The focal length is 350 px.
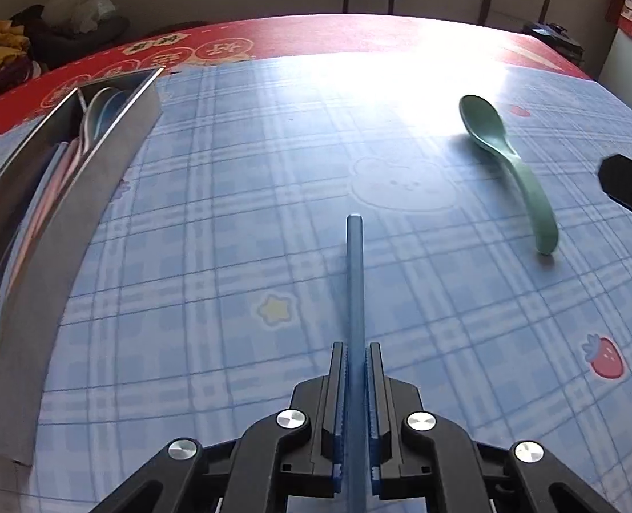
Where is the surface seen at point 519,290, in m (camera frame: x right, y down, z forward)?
(0.102, 0.017, 0.155)

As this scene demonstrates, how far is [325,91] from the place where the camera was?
10.91 inches

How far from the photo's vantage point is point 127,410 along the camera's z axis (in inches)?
4.71

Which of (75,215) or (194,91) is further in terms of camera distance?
(194,91)

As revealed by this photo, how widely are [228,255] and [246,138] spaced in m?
0.102

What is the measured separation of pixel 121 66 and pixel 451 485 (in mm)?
504

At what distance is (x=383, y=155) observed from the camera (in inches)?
8.65

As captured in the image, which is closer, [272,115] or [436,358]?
[436,358]

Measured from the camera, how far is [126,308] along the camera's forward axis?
0.149 meters

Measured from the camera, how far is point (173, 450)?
0.063 m

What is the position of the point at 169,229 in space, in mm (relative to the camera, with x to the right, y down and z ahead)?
(-80, -15, 180)

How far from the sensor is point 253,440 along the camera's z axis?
0.225ft

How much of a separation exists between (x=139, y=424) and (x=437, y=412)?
0.119 meters

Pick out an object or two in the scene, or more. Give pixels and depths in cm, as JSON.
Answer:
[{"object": "thin blue rod-like utensil handle", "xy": [354, 282], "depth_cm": 14.7}]

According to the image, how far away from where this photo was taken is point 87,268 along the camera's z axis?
0.536ft

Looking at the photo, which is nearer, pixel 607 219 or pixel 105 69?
pixel 607 219

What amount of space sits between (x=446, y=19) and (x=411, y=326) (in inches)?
57.62

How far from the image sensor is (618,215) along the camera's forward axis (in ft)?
0.633
